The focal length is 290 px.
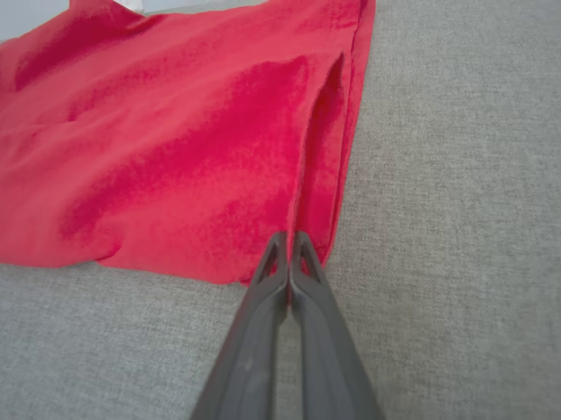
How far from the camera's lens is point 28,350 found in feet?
0.389

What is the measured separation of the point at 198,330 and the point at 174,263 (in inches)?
1.05

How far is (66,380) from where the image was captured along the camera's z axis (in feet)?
0.360

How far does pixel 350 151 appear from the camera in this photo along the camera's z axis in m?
0.128

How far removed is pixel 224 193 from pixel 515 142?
123 millimetres

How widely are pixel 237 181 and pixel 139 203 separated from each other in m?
0.043

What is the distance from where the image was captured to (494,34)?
0.153 metres

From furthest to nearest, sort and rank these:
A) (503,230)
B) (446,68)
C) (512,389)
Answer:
1. (446,68)
2. (503,230)
3. (512,389)

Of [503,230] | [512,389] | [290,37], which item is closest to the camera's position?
[512,389]

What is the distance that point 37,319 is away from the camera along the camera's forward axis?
124 mm

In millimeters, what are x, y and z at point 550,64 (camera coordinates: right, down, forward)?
(137, -74, 132)

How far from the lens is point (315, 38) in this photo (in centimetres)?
17.3

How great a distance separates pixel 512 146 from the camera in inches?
4.44

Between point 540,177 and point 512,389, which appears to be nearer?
point 512,389

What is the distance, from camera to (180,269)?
113 millimetres

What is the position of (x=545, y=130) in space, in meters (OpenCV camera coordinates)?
(0.114, -0.034, 0.113)

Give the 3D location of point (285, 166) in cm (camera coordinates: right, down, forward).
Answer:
(0.2, -1.8, 11.8)

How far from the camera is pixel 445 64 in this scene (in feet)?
0.479

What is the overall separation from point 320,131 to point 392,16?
124 millimetres

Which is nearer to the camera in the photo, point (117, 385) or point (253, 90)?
point (117, 385)

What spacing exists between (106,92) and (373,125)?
0.156m

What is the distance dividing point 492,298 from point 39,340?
0.172 m
